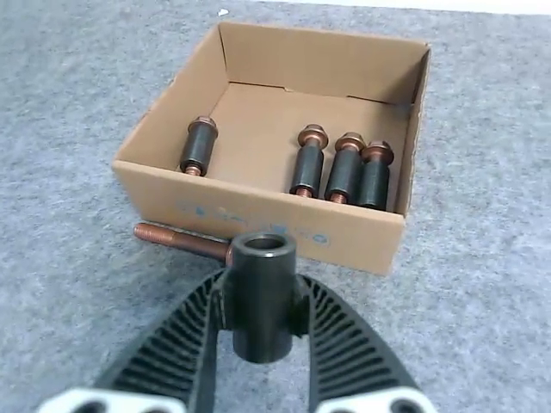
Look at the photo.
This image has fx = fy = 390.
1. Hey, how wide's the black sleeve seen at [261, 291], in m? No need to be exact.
Approximately 0.02 metres.
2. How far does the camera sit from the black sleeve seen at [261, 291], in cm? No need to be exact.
The depth is 10 centimetres.
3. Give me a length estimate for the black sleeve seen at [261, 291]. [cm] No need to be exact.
4 centimetres end to end.
